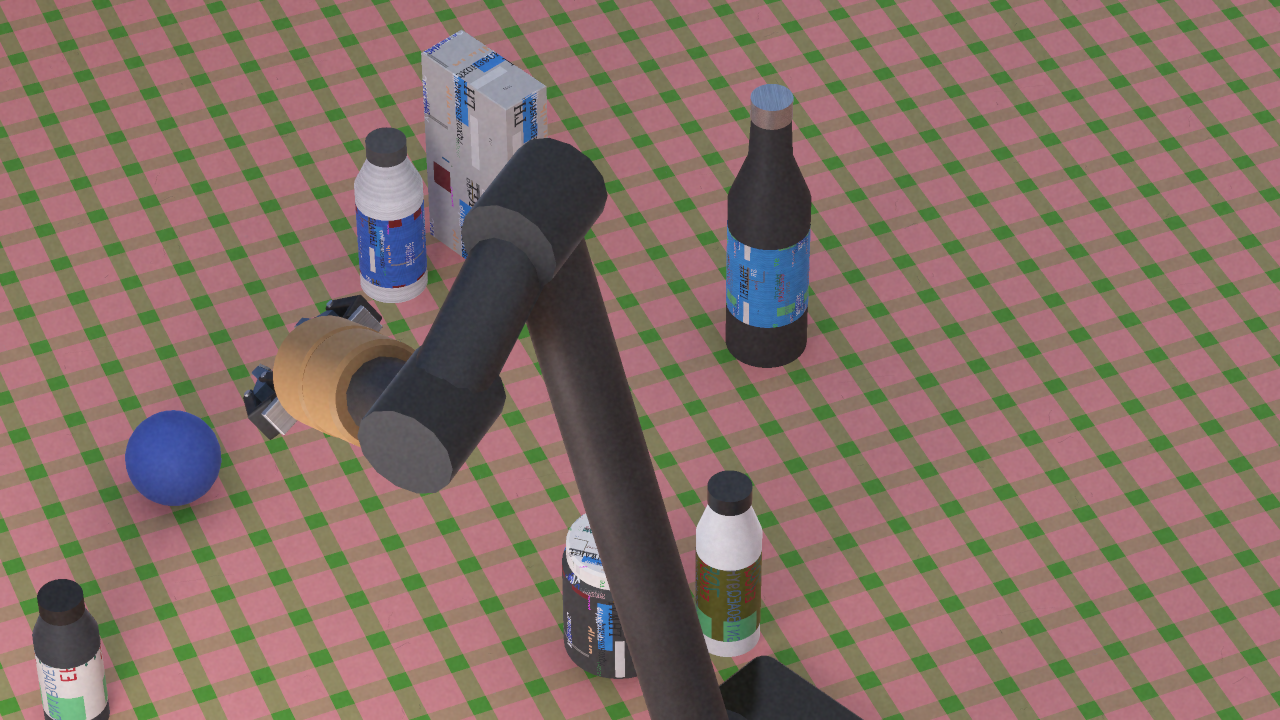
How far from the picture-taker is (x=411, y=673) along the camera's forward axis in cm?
277.4

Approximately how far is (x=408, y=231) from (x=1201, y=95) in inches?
25.98

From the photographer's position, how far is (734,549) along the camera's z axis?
2716 mm

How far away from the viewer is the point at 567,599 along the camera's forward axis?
2.740 metres

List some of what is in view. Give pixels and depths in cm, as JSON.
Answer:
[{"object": "bottle", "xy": [768, 240], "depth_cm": 291.1}]

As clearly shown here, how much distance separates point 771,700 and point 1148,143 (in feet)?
2.182

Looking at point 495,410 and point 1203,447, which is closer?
point 495,410

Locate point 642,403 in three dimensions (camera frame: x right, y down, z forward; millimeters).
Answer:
(2, 32, 2968)

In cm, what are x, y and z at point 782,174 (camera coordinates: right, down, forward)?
(10.1, -13.1, 288.8)

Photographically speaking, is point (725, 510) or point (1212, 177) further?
point (1212, 177)

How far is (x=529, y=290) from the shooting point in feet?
7.507

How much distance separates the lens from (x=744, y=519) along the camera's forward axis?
2.710 meters

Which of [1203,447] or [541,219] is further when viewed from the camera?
[1203,447]

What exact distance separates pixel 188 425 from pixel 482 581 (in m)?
0.234

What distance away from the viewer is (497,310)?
227.8 centimetres

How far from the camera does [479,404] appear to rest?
2279 mm

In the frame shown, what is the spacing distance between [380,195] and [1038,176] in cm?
52.5

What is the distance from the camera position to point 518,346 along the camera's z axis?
3013 mm
